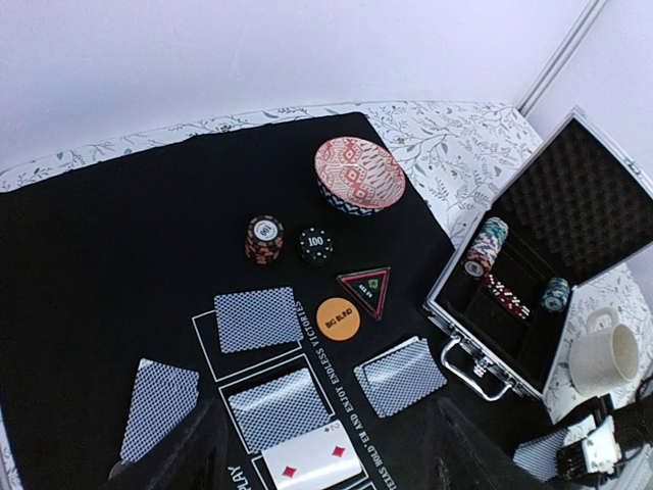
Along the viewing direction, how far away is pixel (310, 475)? Approx. 11.0in
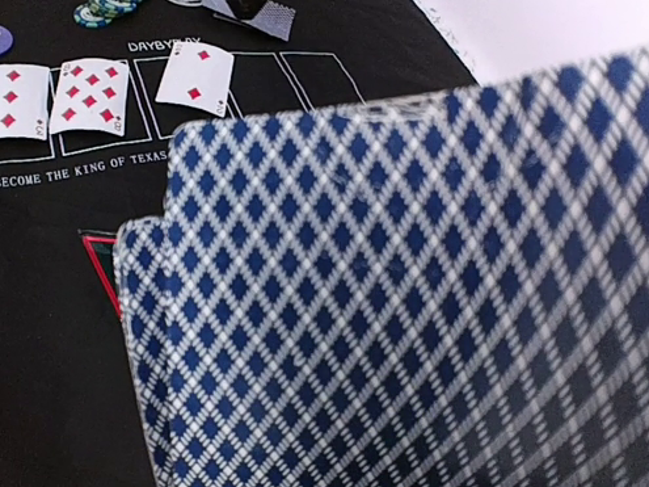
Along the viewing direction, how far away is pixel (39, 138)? Approx. 10.7in
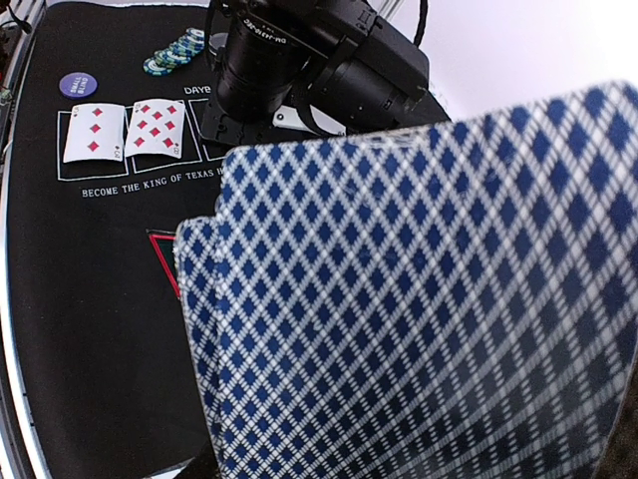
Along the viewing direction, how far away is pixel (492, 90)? Approx. 21.5in
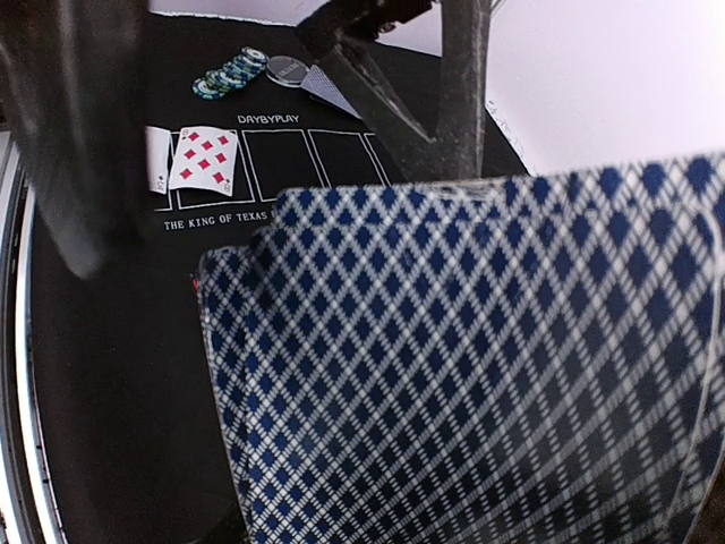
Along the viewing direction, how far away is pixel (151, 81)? Approx. 13.7in
